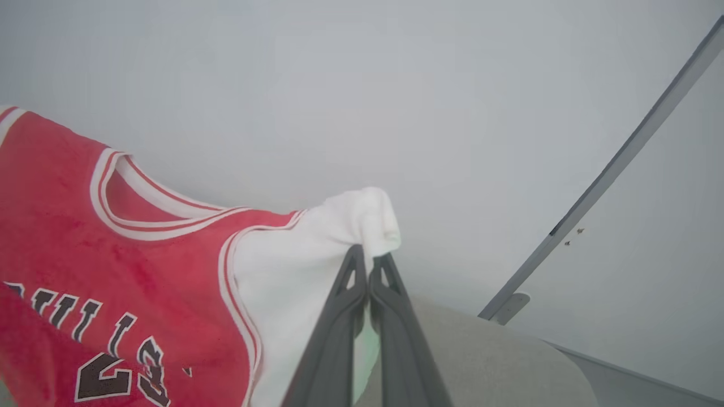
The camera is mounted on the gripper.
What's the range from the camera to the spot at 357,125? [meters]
Approx. 0.493 meters.
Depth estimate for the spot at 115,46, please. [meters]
Approx. 0.510 meters.
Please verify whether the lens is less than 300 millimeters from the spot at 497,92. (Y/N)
N.
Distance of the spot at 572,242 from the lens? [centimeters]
Approx. 55.1 centimeters.
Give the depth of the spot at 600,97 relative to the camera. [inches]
Approx. 14.9 inches.
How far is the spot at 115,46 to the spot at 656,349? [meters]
Approx. 1.389 meters.
